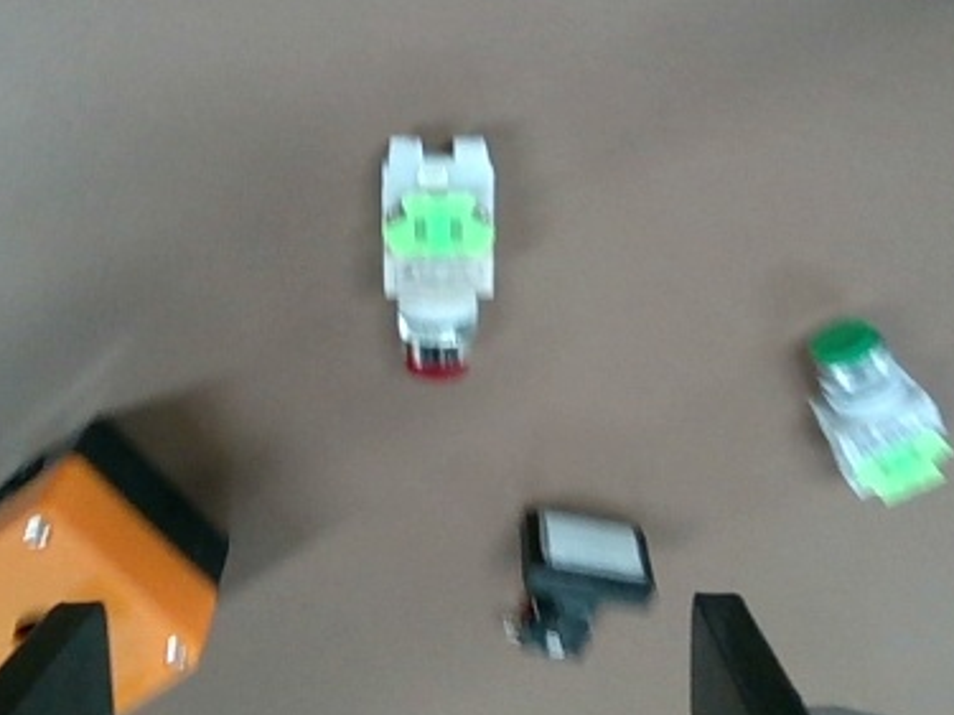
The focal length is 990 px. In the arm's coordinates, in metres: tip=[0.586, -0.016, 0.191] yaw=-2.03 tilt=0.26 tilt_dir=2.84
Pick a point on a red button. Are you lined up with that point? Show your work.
Red button: at (441, 250)
Where the gripper would land: (415, 258)
Gap right in the picture ≈ 0.009 m
Gap up in the picture ≈ 0.002 m
Picture right, in the arm's axes = (cos(yaw), sin(yaw)) = (cos(-2.03), sin(-2.03)) = (-0.443, -0.896)
Picture up, in the arm's axes = (-sin(yaw), cos(yaw)) = (0.896, -0.443)
Move = gap right × picture right + gap up × picture up = 0.009 × (-0.443, -0.896) + 0.002 × (0.896, -0.443) = (-0.002, -0.009) m
Goal = tip + move = (0.586, -0.016) + (-0.002, -0.009) = (0.584, -0.025) m
Distance to move = √((-0.002)² + (-0.009)²) = 0.009 m
Lined up (within 0.02 m)? 0.009 < 0.02, so yes
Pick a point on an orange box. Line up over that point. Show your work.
Orange box: at (62, 571)
Where the gripper would land: (415, 258)
Gap right in the picture ≈ -0.117 m
Gap up in the picture ≈ -0.089 m
Picture right, in the arm's axes = (cos(yaw), sin(yaw)) = (cos(-2.03), sin(-2.03)) = (-0.443, -0.896)
Picture up, in the arm's axes = (-sin(yaw), cos(yaw)) = (0.896, -0.443)
Move = gap right × picture right + gap up × picture up = -0.117 × (-0.443, -0.896) + (-0.089) × (0.896, -0.443) = (-0.028, 0.144) m
Goal = tip + move = (0.586, -0.016) + (-0.028, 0.144) = (0.558, 0.128) m
Distance to move = √((-0.028)² + 0.144²) = 0.147 m
Lined up before moving (within 0.02 m)? 0.147 ≥ 0.02, so no
